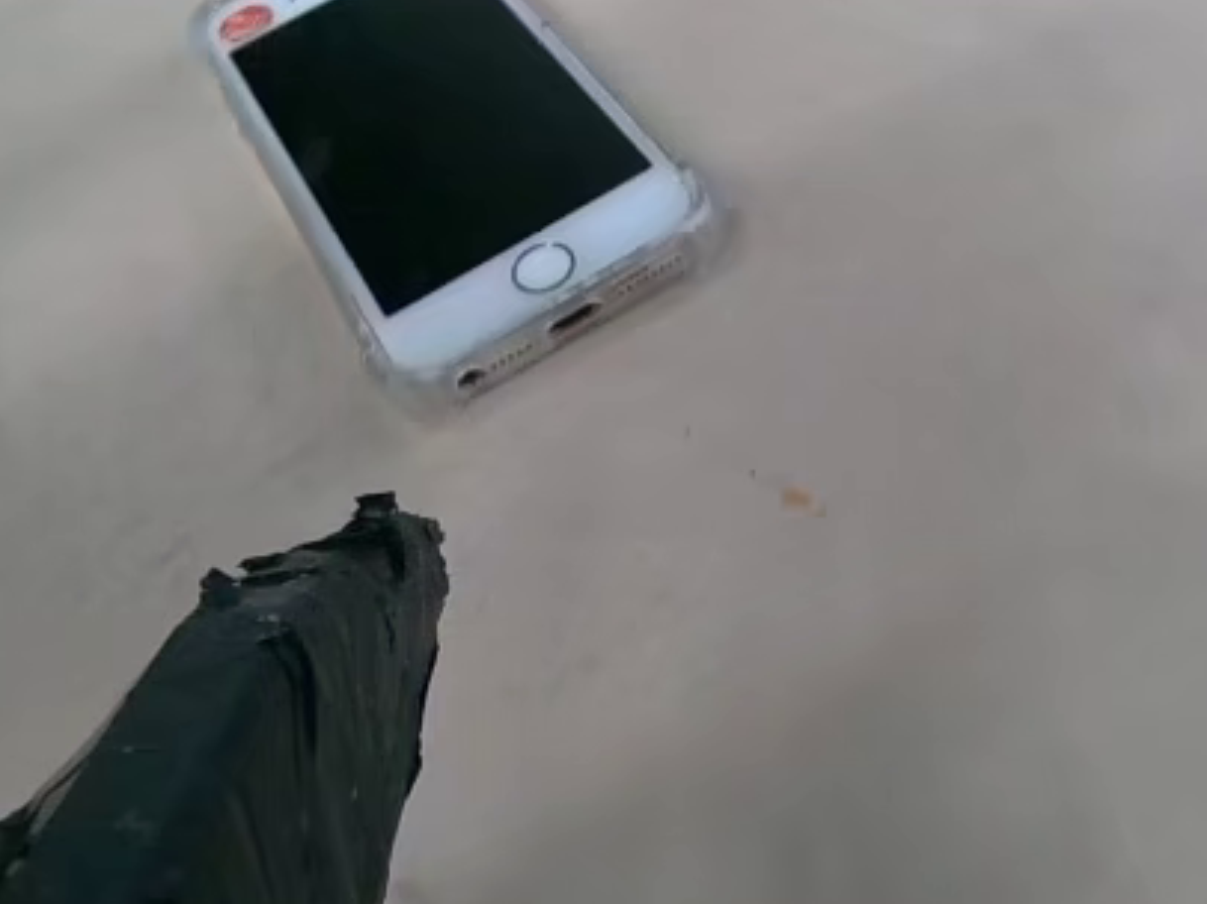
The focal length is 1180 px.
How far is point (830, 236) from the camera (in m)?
0.184
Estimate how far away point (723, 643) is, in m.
0.151
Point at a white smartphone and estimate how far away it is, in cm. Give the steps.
Pixel: (477, 194)
Edge pixels: (299, 222), (583, 66)
Apparent size = sqrt((583 - 299)^2 + (222 - 66)^2) = 324 px
Real size: about 5.8 cm
Distance = focal length * real size / apparent size = 1180 * 5.8 / 324 = 21.1 cm
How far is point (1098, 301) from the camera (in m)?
0.166
